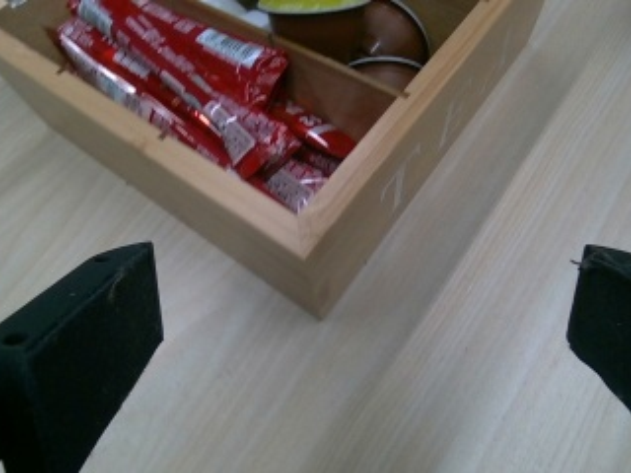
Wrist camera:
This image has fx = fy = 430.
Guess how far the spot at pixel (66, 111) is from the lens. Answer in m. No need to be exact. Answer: 0.21
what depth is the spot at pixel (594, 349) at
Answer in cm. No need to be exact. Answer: 8
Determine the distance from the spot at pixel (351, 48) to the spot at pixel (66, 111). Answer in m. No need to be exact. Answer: 0.14
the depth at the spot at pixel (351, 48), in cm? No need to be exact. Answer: 20
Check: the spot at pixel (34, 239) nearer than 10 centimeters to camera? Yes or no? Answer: no
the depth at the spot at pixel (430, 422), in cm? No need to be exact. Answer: 18
